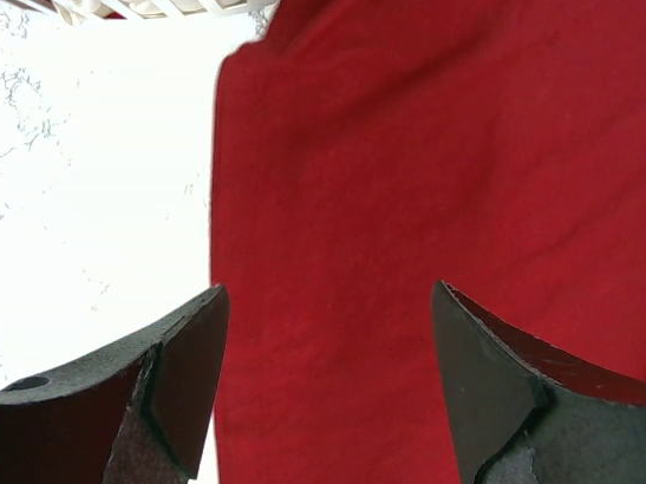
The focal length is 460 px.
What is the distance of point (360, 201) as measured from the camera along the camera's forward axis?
296mm

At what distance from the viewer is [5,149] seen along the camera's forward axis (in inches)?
11.29

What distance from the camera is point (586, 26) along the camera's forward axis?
0.945 ft

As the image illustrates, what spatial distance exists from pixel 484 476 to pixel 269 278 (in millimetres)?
215

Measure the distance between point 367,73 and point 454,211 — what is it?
10.3 cm

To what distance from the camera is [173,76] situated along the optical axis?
0.28 metres

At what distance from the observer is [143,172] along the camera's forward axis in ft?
0.96

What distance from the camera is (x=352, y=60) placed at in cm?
28.3

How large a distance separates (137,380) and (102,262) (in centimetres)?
24.1

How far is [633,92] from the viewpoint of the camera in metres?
0.29

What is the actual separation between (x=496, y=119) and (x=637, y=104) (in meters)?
0.10

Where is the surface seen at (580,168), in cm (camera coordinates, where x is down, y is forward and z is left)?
(-4.9, 29.9, -17.0)

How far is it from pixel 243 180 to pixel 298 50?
86 millimetres

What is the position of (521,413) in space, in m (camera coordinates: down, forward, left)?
(0.030, 0.079, -0.034)

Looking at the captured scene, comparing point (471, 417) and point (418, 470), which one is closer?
point (471, 417)

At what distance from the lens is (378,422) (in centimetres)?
31.5

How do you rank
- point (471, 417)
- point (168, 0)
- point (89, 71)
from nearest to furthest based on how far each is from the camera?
1. point (471, 417)
2. point (168, 0)
3. point (89, 71)

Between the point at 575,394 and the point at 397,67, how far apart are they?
0.26 m

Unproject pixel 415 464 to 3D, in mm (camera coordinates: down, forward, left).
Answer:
(155, 320, -64)

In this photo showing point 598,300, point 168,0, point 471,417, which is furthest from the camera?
point 598,300

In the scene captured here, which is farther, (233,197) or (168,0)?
(233,197)

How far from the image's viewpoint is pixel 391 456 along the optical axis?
319mm
